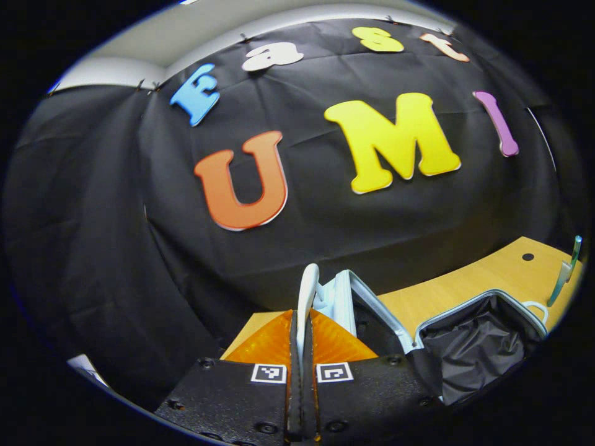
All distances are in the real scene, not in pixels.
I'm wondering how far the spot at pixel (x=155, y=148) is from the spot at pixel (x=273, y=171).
515mm
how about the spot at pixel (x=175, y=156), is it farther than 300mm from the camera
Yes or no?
yes
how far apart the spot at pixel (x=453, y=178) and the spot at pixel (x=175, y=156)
896mm
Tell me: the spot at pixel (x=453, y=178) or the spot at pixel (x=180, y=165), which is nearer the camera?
the spot at pixel (x=453, y=178)
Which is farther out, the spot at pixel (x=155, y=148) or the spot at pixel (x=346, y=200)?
the spot at pixel (x=155, y=148)
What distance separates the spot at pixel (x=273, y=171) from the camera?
509mm
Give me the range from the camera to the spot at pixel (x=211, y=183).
548mm
